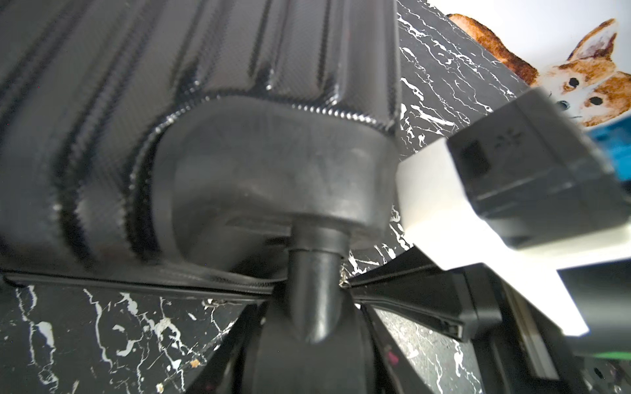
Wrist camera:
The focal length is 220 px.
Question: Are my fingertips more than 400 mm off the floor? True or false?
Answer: false

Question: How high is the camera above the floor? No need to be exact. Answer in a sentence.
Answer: It's 265 mm up.

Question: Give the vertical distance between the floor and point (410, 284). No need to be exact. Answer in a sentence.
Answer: Its height is 141 mm.

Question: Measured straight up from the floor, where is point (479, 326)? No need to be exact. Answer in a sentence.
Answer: Its height is 155 mm.

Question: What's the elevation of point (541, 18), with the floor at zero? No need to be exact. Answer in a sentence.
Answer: Its height is 43 mm.

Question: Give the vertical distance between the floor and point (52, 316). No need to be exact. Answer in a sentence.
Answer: It's 0 mm up.

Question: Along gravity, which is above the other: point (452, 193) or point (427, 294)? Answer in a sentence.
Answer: Point (452, 193) is higher.

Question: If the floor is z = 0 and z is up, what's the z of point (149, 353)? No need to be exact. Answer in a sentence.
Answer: Its height is 0 mm.

